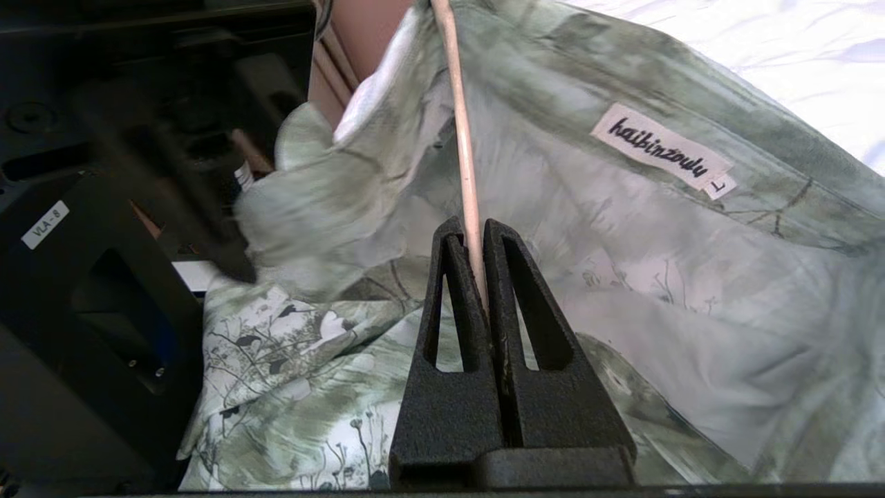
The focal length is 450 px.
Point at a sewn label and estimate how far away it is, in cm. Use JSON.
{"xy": [44, 225], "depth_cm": 27.4}
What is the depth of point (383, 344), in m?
0.308
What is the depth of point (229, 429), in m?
0.324
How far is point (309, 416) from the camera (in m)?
0.301
